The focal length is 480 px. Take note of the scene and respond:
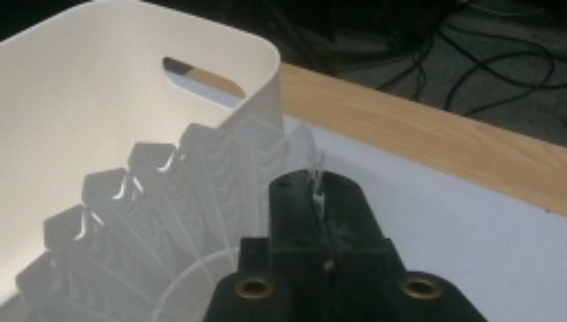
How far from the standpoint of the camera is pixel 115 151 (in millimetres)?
398

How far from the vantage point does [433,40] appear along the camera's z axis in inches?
66.07

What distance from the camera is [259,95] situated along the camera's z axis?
234 millimetres

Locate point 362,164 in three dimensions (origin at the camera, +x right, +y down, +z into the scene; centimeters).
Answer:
(6.5, 0.3, 39.8)

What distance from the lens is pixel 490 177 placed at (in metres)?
0.401

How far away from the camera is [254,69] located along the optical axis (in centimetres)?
28.6

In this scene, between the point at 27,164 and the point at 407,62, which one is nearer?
the point at 27,164

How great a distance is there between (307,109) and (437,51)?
1269 mm

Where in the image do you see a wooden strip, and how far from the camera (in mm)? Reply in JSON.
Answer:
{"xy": [510, 164], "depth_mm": 409}

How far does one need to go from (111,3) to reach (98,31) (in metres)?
0.024

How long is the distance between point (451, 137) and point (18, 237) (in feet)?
1.215

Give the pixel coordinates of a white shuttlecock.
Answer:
(159, 221)

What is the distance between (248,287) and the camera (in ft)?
0.239

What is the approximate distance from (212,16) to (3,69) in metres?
1.269

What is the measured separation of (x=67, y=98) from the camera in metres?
0.348

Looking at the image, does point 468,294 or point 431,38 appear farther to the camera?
point 431,38

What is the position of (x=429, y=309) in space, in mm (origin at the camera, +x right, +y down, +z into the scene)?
(20, 21, 66)

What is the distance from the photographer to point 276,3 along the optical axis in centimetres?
149.7

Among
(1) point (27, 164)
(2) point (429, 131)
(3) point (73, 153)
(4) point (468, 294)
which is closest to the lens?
(4) point (468, 294)
